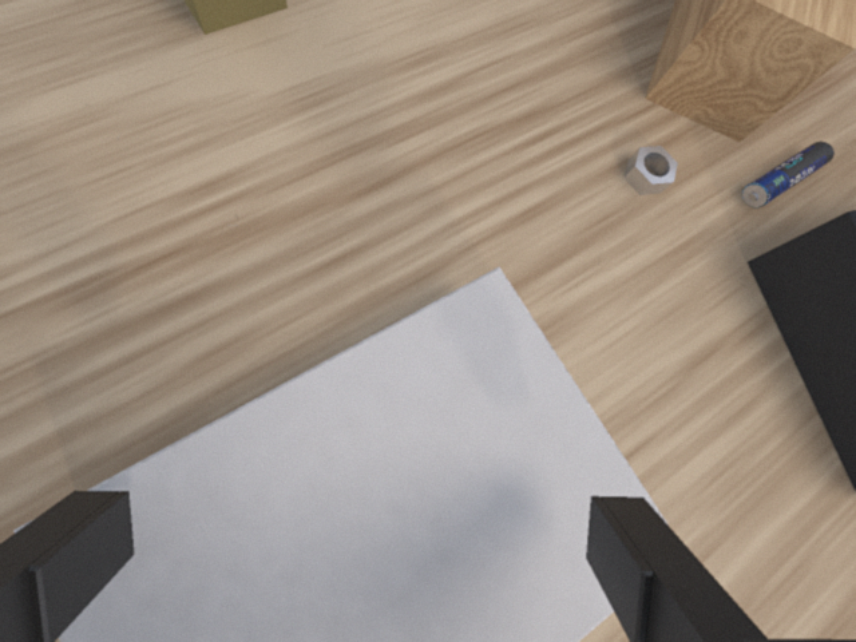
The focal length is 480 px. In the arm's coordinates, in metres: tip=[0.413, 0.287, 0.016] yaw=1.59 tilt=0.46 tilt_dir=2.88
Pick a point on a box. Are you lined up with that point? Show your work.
Box: at (379, 498)
Going straight down, the gripper lands at: (360, 515)
Offset right in the picture ≈ 0.004 m
Offset up in the picture ≈ 0.004 m
Picture right, in the arm's axes = (cos(yaw), sin(yaw)) = (cos(1.59), sin(1.59)) = (-0.019, 1.000)
Picture up, in the arm's axes = (-sin(yaw), cos(yaw)) = (-1.000, -0.019)
Move = offset right × picture right + offset up × picture up = 0.004 × (-0.019, 1.000) + 0.004 × (-1.000, -0.019) = (-0.004, 0.004) m
New position = tip + move = (0.413, 0.287) + (-0.004, 0.004) = (0.409, 0.291) m
Distance to move = √((-0.004)² + 0.004²) = 0.006 m
Lined up (within 0.02 m)? 0.006 < 0.02, so yes
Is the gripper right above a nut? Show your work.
Nut: at (656, 165)
Going straight down, the gripper lands at: (360, 515)
Offset right in the picture ≈ 0.111 m
Offset up in the picture ≈ 0.126 m
Picture right, in the arm's axes = (cos(yaw), sin(yaw)) = (cos(1.59), sin(1.59)) = (-0.019, 1.000)
Picture up, in the arm's axes = (-sin(yaw), cos(yaw)) = (-1.000, -0.019)
Move = offset right × picture right + offset up × picture up = 0.111 × (-0.019, 1.000) + 0.126 × (-1.000, -0.019) = (-0.128, 0.109) m
New position = tip + move = (0.413, 0.287) + (-0.128, 0.109) = (0.285, 0.396) m
Distance to move = √((-0.128)² + 0.109²) = 0.168 m
Lined up (within 0.02 m)? 0.168 ≥ 0.02, so no
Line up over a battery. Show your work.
Battery: at (788, 174)
Going straight down, the gripper lands at: (360, 515)
Offset right in the picture ≈ 0.163 m
Offset up in the picture ≈ 0.123 m
Picture right, in the arm's axes = (cos(yaw), sin(yaw)) = (cos(1.59), sin(1.59)) = (-0.019, 1.000)
Picture up, in the arm's axes = (-sin(yaw), cos(yaw)) = (-1.000, -0.019)
Move = offset right × picture right + offset up × picture up = 0.163 × (-0.019, 1.000) + 0.123 × (-1.000, -0.019) = (-0.126, 0.161) m
New position = tip + move = (0.413, 0.287) + (-0.126, 0.161) = (0.287, 0.448) m
Distance to move = √((-0.126)² + 0.161²) = 0.204 m
Lined up before moving (within 0.02 m)? 0.204 ≥ 0.02, so no
